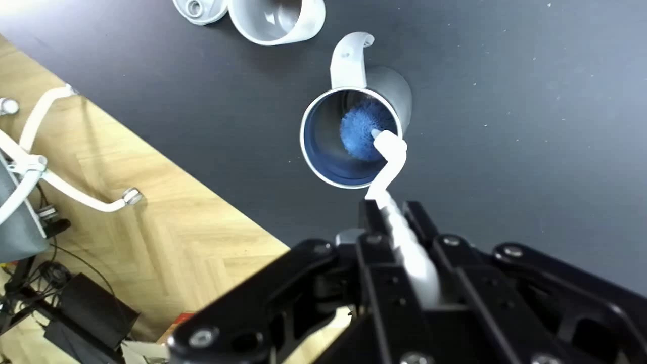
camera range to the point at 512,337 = 7.6 centimetres
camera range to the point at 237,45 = 53.2 centimetres
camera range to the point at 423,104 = 50.4 centimetres
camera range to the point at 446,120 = 50.4 centimetres
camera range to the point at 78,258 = 179.4 centimetres
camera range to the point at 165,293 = 175.1 centimetres
